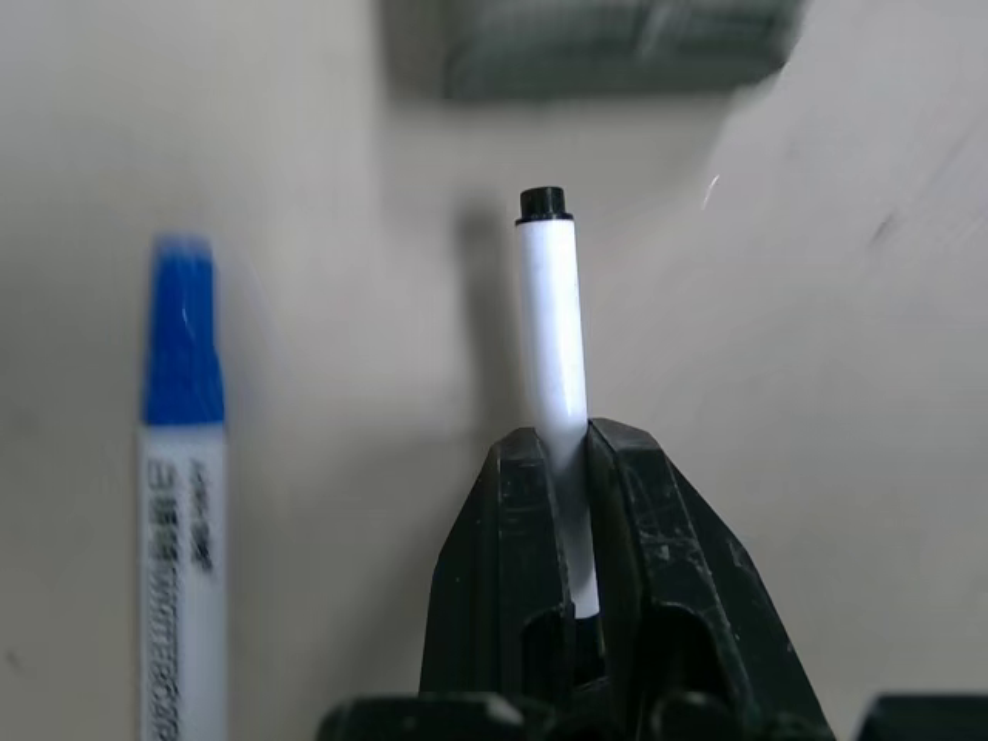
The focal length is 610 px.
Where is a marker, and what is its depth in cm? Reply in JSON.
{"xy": [182, 439], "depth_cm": 10.6}
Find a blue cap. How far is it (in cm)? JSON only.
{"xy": [182, 382], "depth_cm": 10.5}
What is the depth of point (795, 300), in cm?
11.5
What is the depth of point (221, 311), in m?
0.107
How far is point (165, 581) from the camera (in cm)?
10.6
